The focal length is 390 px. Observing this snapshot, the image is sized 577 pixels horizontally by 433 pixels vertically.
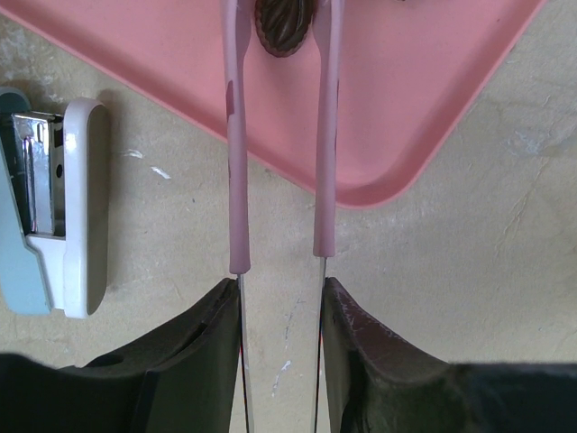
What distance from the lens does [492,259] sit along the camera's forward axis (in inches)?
9.01

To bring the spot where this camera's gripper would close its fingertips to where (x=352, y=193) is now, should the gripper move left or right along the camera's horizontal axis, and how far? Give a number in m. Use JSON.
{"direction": "right", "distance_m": 0.036}

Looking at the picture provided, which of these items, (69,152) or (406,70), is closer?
(69,152)

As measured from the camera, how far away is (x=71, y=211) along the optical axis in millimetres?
168

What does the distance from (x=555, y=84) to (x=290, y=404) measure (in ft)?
0.804

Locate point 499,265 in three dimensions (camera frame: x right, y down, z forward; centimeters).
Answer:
(12.9, 3.0, 23.1)

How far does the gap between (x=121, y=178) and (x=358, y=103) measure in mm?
122

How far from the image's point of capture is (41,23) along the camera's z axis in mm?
162

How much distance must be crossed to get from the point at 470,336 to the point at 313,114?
0.178 meters

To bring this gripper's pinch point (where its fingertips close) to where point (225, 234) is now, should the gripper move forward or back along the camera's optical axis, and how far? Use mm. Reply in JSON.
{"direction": "forward", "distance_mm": 60}

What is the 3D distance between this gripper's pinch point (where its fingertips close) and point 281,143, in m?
0.076

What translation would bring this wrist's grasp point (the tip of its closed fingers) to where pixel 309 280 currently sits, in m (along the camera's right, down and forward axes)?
(0.015, 0.010, 0.075)

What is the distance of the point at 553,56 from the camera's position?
0.621 feet

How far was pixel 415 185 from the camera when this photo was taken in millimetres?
208

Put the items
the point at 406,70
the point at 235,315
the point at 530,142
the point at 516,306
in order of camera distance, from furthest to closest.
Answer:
the point at 516,306
the point at 530,142
the point at 406,70
the point at 235,315

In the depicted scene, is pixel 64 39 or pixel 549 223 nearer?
pixel 64 39

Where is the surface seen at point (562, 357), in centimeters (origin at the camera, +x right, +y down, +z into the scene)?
(19.4, 10.0, 26.4)

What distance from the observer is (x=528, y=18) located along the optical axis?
0.170 meters

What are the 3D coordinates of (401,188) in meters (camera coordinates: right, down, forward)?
(0.057, -0.014, 0.193)

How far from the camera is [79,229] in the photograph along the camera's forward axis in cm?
17.2

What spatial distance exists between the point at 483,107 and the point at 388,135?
0.173 feet

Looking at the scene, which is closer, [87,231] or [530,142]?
[87,231]

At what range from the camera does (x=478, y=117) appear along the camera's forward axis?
198 mm

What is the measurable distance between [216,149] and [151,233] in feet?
0.186

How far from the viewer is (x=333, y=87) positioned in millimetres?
144

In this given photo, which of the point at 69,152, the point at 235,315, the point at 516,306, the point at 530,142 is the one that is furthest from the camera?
the point at 516,306
